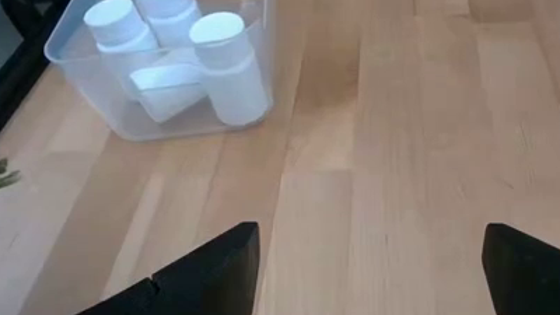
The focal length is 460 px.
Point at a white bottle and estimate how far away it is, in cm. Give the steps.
Location: (233, 83)
Opposite edges: (210, 14), (247, 124)
Size in pixels = √((247 - 210)² + (124 - 14)²) = 116 px
Physical size ≈ 7.8 cm
Depth = focal length × physical size / size in pixels = 460 × 7.8 / 116 = 30.9 cm
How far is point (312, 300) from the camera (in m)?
0.241
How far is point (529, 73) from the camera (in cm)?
33.4
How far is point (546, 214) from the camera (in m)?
0.257
